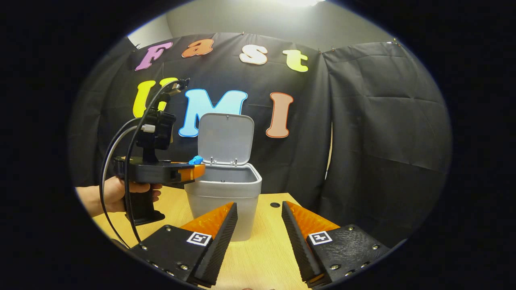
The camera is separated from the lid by 42.6 cm.
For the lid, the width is 19.5 cm.
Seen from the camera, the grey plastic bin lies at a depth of 45.5 cm.
